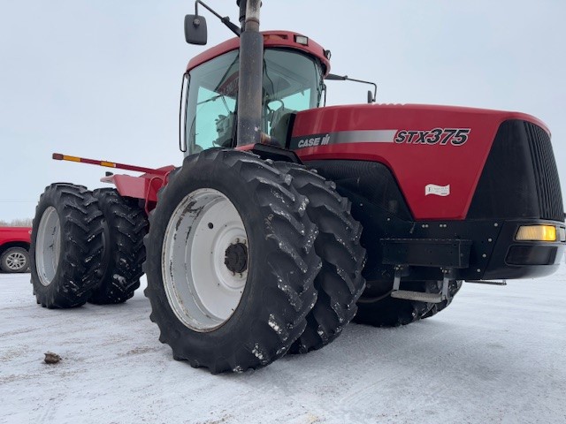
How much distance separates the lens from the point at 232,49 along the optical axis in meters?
3.64

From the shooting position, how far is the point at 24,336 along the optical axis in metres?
3.25

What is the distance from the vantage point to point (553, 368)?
9.18ft

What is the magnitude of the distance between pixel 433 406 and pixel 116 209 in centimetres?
349

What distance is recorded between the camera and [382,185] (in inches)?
109

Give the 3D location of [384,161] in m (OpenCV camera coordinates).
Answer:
(0.62, -0.31, 2.75)

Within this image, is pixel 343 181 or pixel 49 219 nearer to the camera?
pixel 343 181

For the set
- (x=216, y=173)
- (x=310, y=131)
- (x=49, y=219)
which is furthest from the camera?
(x=49, y=219)

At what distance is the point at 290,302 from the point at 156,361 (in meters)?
1.03

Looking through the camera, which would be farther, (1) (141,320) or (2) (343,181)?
(1) (141,320)

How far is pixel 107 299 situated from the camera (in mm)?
4750

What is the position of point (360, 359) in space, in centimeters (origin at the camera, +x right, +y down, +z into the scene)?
(49, 93, 283)

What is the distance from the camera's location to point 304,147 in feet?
10.4

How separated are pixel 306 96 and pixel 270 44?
1.60 feet

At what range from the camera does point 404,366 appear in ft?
8.97

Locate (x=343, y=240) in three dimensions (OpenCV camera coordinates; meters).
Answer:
(0.32, 0.15, 2.39)

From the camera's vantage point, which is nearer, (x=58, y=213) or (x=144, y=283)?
(x=58, y=213)

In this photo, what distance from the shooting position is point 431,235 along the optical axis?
2.56 metres

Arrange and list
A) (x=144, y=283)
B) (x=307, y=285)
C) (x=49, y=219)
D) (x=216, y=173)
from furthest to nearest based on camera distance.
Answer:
(x=144, y=283) > (x=49, y=219) > (x=216, y=173) > (x=307, y=285)

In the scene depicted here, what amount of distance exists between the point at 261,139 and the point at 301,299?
143 centimetres

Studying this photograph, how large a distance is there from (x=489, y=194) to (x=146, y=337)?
248 centimetres

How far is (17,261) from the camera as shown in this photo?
9898 millimetres

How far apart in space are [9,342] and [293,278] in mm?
2218
